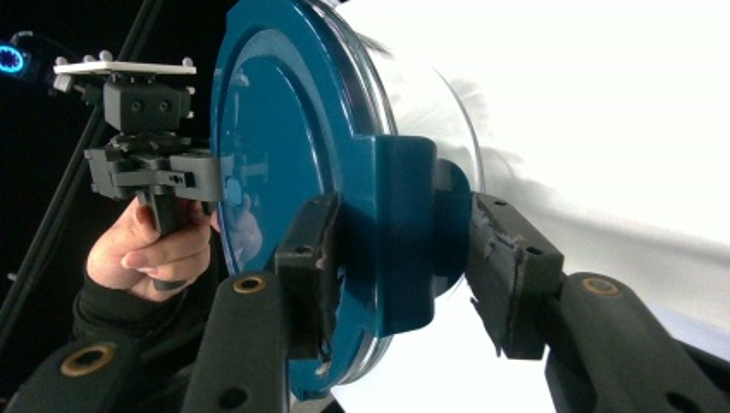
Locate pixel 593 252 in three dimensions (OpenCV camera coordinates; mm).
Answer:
(179, 36, 291)

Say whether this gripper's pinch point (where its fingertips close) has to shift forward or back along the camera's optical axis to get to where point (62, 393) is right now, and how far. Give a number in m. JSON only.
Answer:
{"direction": "back", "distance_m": 0.068}

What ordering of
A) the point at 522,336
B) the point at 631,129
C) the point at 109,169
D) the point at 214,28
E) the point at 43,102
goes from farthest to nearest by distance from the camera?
1. the point at 214,28
2. the point at 43,102
3. the point at 631,129
4. the point at 109,169
5. the point at 522,336

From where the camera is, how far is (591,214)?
30.1 centimetres

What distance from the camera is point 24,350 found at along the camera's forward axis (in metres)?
0.98

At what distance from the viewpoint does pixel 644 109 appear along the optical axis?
10.89 inches

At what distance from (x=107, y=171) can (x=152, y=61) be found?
3.285ft

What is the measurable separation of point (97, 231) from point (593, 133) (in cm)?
116.4

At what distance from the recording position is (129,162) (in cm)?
22.3

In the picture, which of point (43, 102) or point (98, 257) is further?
point (43, 102)

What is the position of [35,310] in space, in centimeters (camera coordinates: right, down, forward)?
(-86.2, 27.5, 97.4)

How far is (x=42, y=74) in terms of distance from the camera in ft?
3.02

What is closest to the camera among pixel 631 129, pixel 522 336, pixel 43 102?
pixel 522 336

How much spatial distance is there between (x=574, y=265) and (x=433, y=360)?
16.7 centimetres

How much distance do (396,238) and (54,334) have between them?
1.31 m

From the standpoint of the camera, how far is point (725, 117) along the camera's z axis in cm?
24.6

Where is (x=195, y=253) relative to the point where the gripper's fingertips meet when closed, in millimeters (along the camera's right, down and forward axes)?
(-140, 31, 177)

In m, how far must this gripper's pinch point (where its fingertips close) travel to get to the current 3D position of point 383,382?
0.36

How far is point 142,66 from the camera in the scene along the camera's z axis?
0.857 ft

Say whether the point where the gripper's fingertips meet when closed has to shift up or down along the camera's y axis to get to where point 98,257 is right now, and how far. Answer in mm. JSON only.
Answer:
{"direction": "down", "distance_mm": 35}

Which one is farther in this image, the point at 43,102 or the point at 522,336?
the point at 43,102

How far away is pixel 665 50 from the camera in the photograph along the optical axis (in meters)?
0.26

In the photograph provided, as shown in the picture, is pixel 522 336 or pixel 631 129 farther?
pixel 631 129

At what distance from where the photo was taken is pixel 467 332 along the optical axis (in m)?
0.36

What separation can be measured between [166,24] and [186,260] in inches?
39.93

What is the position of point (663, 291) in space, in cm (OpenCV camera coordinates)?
(20.1, 5.8, 25.0)

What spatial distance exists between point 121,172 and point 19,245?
3.361 ft
